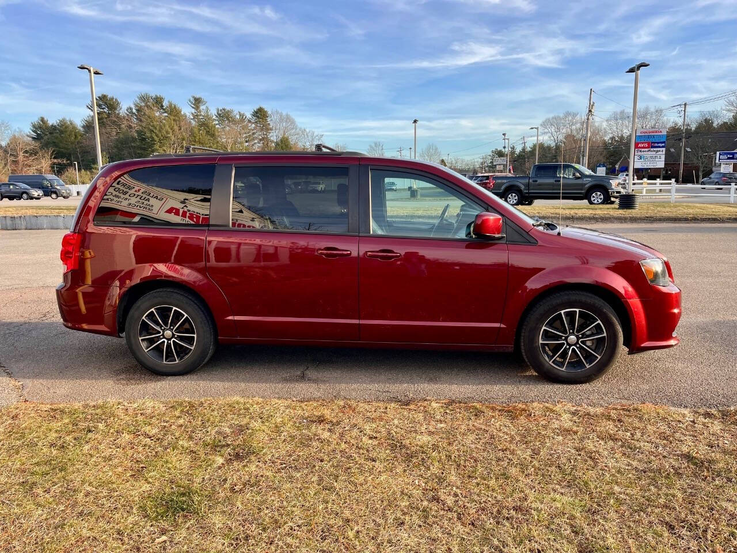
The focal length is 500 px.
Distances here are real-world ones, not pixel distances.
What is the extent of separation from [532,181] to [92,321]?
77.3 feet

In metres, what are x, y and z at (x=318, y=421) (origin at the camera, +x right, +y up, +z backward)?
(-0.34, -0.98, -3.38)

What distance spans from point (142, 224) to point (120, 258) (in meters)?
0.34

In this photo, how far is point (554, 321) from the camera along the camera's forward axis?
404 cm

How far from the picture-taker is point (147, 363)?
14.1 ft

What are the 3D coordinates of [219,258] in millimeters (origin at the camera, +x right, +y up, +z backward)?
(-1232, 145, -4145)

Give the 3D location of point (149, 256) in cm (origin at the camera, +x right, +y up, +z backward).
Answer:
(-183, 17, -420)

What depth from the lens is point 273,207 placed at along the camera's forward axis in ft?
13.7

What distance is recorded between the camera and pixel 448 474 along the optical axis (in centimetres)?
272

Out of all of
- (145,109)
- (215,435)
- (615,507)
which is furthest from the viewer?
(145,109)

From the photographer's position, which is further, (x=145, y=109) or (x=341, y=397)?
(x=145, y=109)

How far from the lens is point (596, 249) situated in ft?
13.1

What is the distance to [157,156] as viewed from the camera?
4523 mm

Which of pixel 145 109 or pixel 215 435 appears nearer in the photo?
pixel 215 435

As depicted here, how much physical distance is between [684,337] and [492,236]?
112 inches

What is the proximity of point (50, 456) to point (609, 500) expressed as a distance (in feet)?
10.2

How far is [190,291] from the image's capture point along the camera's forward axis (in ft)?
14.1

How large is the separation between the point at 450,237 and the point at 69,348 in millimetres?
3990

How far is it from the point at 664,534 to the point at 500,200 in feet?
9.05

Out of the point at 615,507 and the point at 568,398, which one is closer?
the point at 615,507

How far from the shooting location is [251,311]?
4234mm

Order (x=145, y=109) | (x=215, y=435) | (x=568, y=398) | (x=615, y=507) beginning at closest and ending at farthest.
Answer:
(x=615, y=507) → (x=215, y=435) → (x=568, y=398) → (x=145, y=109)

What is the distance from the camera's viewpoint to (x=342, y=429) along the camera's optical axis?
10.7 feet
